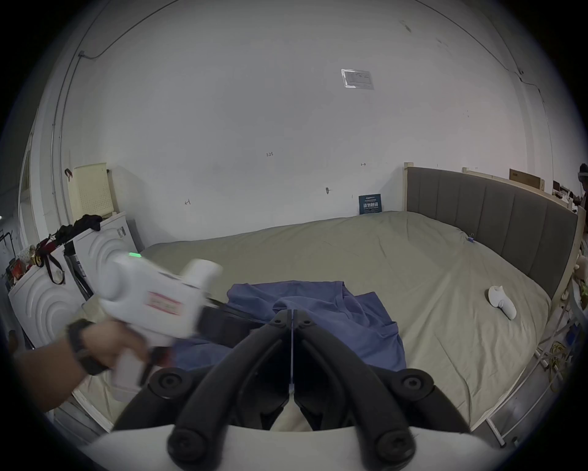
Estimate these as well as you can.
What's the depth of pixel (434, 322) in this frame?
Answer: That's 29.4 centimeters.
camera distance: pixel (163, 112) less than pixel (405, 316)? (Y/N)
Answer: N
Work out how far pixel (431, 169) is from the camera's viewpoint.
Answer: 76.5 centimeters or so.
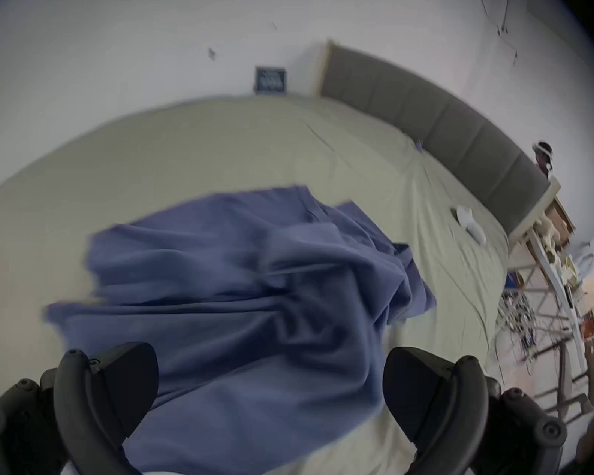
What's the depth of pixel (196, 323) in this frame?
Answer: That's 18.3 centimeters.
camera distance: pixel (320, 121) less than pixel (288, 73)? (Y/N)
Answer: Y
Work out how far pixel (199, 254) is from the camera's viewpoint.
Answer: 23.5 centimeters or so.
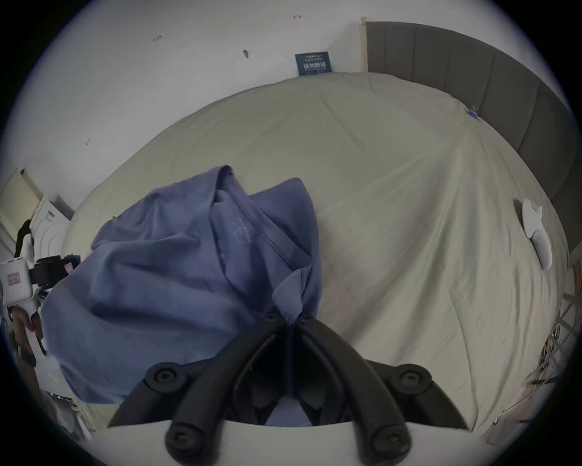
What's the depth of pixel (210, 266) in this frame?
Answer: That's 14.6 centimeters.
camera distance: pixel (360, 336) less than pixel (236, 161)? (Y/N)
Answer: Y
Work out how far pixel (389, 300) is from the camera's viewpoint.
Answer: 11.8 centimeters or so.
